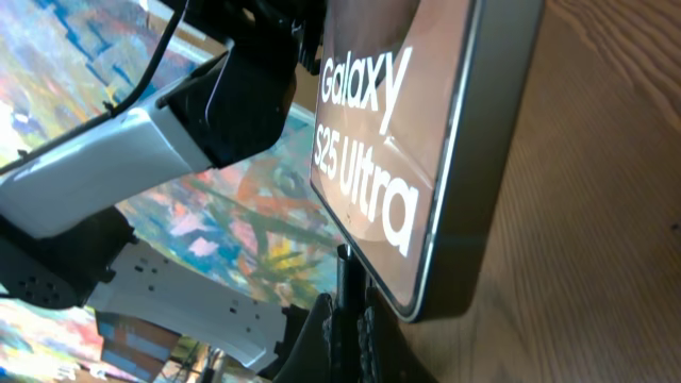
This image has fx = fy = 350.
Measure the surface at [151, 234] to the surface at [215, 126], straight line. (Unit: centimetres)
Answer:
133.1 centimetres
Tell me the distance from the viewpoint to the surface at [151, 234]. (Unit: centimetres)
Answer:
134.1 centimetres
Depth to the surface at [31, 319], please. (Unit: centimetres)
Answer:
242.4 centimetres
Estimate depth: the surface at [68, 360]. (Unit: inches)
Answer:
117.7 inches
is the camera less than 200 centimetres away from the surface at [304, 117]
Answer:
yes
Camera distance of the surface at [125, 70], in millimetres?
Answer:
855 millimetres
